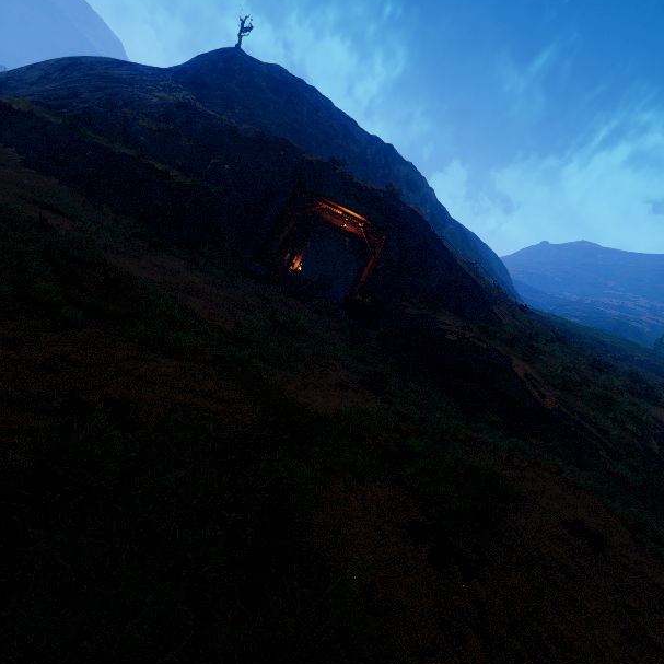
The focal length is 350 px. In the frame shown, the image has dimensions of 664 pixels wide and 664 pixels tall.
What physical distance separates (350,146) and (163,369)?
1927 inches

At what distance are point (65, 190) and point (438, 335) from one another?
13.4m

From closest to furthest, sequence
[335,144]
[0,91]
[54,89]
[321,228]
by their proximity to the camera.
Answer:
[321,228] → [54,89] → [0,91] → [335,144]

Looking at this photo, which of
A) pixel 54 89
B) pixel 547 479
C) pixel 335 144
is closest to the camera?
pixel 547 479

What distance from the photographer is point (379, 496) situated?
3.08 meters

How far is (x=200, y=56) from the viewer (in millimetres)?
41578

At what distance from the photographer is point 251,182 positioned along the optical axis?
19208 millimetres

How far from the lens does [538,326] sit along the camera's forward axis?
2273 cm

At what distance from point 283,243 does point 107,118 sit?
36.9ft

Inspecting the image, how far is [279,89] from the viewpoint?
4185 centimetres

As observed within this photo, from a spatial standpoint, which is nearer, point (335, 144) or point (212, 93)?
point (212, 93)

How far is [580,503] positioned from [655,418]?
10283mm

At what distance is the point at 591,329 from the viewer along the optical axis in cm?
5276

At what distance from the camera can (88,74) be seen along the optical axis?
3073 centimetres

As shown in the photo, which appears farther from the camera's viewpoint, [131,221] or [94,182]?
[94,182]

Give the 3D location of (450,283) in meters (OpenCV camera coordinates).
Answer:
(6.47, -2.62, 19.22)

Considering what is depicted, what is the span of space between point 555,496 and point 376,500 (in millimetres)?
3902

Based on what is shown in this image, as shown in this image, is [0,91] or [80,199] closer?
[80,199]

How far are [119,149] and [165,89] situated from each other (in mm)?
23116

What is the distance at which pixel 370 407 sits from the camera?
5605mm

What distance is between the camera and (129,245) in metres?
9.44

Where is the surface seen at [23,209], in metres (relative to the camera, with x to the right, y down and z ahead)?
(-6.61, -2.62, 7.53)

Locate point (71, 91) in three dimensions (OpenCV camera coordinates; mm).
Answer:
(-17389, -16055, 23583)
